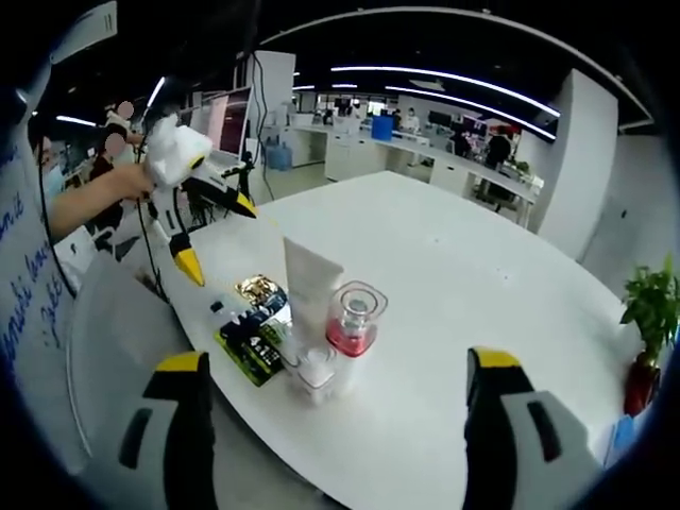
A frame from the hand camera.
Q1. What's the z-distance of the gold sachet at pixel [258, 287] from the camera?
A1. 37.8 centimeters

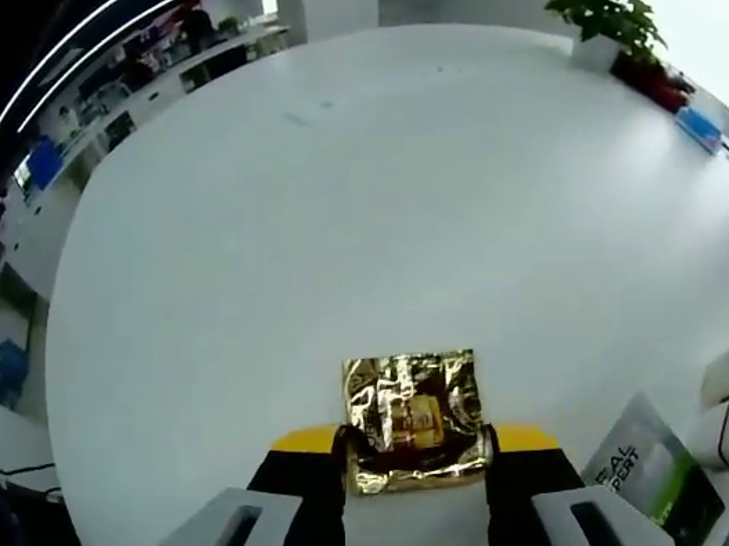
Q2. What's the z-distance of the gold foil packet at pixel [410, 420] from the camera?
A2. 11.0 centimeters

